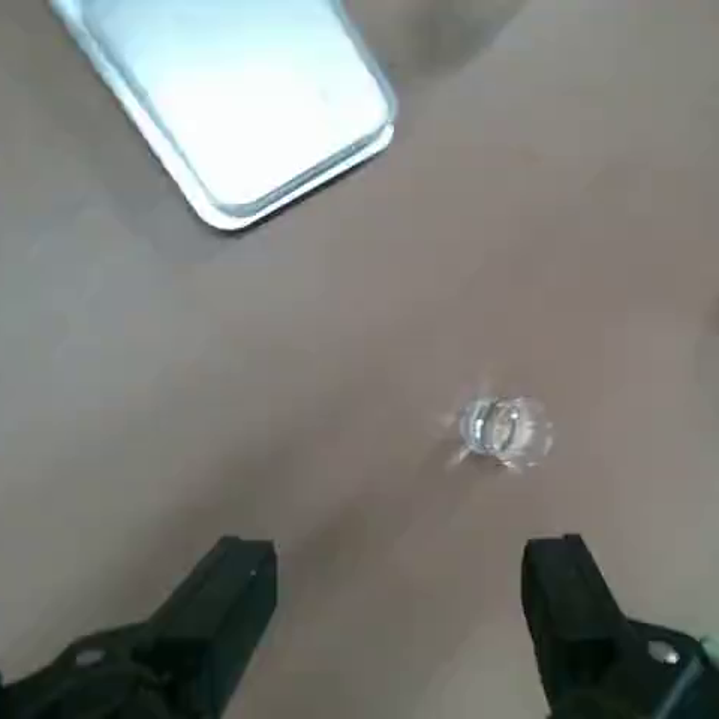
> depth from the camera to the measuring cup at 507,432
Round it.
Around 45cm.
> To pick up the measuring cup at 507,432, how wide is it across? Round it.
Around 6cm.
